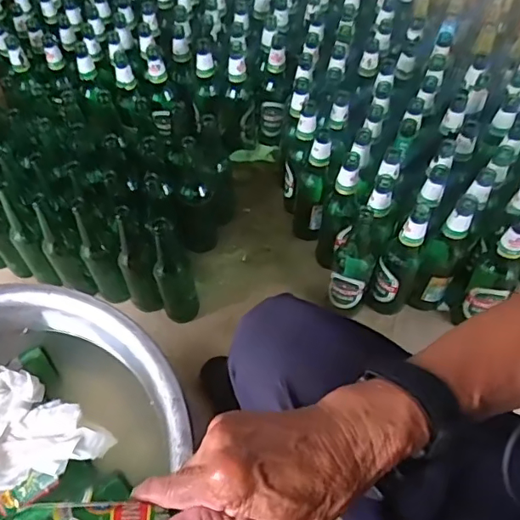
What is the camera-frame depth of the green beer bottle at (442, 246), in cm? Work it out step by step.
Edge pixels: (471, 196), (415, 308)
Actual span across the view ≈ 21.5 cm
Span in the image = √((471 - 415)² + (308 - 196)²) = 125 px
Focal length ≈ 530 px
Distance = focal length · actual span / span in the image = 530 · 21.5 / 125 = 91.2 cm
